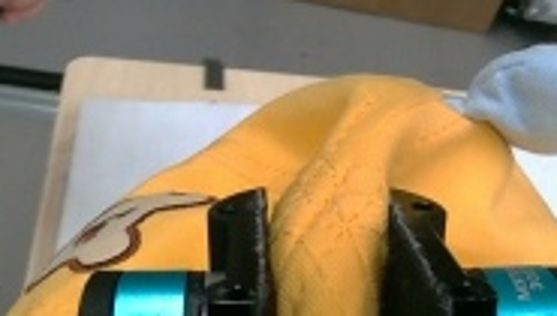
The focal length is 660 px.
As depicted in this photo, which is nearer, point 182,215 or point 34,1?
point 182,215

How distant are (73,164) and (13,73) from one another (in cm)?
107.4

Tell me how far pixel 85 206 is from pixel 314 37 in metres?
1.534

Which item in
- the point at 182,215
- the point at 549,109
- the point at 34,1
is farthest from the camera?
the point at 34,1

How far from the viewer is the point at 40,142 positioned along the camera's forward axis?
1408mm

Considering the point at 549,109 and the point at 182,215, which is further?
the point at 182,215

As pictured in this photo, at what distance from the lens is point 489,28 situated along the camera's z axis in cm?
222.3

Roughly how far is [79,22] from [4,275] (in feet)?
2.805

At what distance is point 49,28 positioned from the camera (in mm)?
1738

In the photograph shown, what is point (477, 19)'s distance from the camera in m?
2.194

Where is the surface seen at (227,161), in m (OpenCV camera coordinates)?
(-0.013, 0.001, 0.171)

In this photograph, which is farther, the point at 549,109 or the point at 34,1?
the point at 34,1

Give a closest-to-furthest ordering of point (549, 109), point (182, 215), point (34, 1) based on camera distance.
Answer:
point (549, 109) < point (182, 215) < point (34, 1)

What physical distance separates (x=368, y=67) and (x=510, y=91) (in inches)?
73.27

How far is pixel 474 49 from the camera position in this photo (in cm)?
212.3

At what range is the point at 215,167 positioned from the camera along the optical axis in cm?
17.1

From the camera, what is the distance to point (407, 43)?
2067 mm

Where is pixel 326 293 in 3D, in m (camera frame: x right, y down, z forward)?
(0.006, 0.018, 0.084)

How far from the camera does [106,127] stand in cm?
58.6

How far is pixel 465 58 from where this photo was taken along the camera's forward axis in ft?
6.790

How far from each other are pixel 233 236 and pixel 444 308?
30 mm

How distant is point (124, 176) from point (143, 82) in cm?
14.2

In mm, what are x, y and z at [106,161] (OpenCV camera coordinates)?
(-147, 3, 557)
